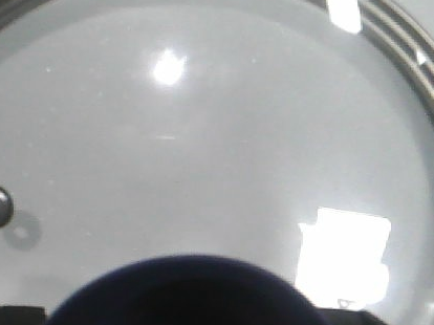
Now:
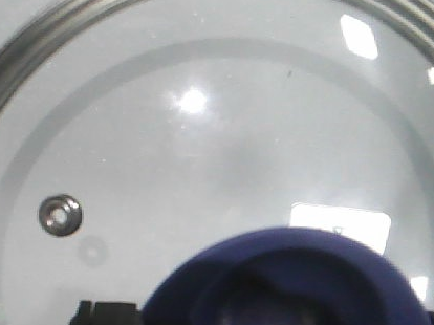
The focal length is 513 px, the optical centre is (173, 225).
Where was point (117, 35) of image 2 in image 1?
out of view
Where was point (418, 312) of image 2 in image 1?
on the gripper
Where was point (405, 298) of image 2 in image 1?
on the gripper
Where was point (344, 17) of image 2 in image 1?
out of view
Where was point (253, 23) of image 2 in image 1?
out of view
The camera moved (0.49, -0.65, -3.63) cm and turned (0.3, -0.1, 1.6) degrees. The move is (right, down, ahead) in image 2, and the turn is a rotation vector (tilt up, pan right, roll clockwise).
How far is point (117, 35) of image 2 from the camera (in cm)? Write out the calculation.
Match in image 1: out of view, so can't triangulate
Depth by eye ≈ 15.9 cm
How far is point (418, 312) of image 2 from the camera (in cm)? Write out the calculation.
Match in image 1: it moves with the camera, so can't triangulate
Depth by eye ≈ 9.3 cm
